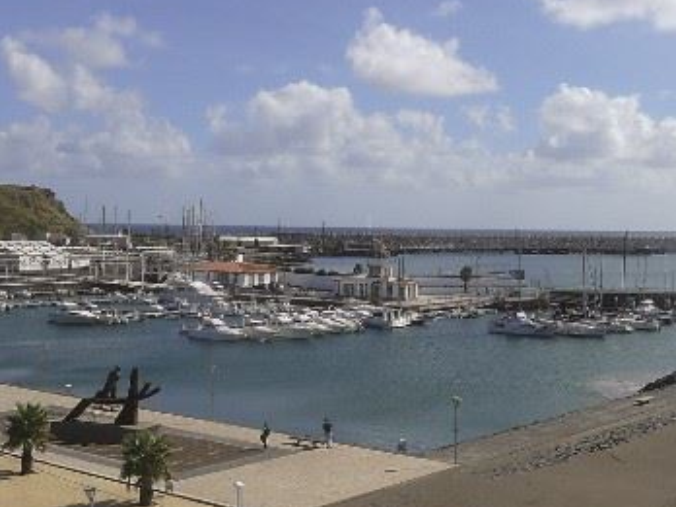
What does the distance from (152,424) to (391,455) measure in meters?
10.1

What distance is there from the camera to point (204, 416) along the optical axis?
184 ft

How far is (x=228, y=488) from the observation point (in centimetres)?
3379

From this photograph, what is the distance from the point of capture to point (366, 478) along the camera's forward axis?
116 ft

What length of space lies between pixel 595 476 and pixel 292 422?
66.0ft

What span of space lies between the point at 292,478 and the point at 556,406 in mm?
31390

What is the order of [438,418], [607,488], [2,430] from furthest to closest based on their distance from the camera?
1. [438,418]
2. [2,430]
3. [607,488]

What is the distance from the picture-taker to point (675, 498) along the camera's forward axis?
114 feet

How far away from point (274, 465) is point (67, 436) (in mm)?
8676

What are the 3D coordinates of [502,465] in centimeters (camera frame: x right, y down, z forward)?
(553, 714, 3880)

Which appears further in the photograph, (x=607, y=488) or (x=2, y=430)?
(x=2, y=430)

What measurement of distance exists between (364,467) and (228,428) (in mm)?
8797

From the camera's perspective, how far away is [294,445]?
40.6 metres

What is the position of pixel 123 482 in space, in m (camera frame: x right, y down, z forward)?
(-6.31, 6.72, 33.33)

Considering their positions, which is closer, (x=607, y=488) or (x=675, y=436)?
(x=607, y=488)

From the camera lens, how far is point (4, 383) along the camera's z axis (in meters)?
62.0

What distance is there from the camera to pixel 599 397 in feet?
225

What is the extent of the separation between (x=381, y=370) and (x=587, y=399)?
16249 mm

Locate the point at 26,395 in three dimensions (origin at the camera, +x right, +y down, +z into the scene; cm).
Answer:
(-1466, 667, 5301)

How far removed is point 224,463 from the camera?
123 ft

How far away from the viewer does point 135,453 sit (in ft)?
99.6

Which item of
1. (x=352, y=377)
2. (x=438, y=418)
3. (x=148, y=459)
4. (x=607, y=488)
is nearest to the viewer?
(x=148, y=459)

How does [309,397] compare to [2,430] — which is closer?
[2,430]
